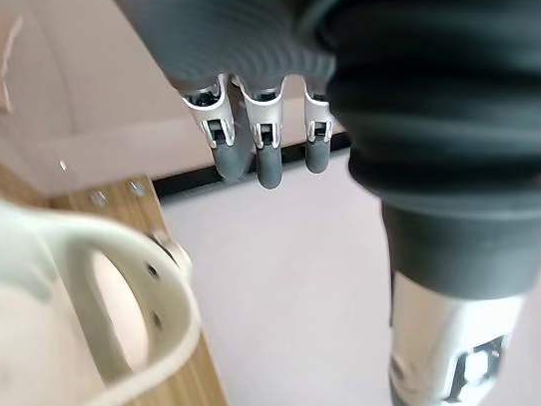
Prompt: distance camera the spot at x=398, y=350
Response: 0.068 meters

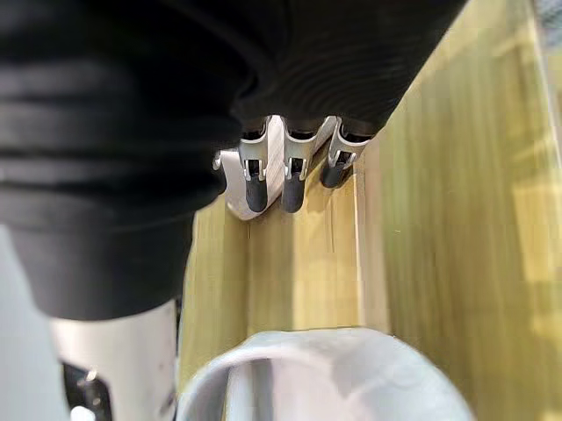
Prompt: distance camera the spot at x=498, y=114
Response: 0.146 meters

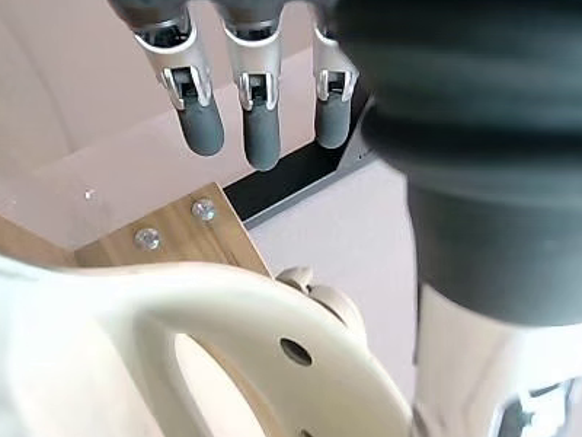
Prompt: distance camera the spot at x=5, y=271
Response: 0.106 meters

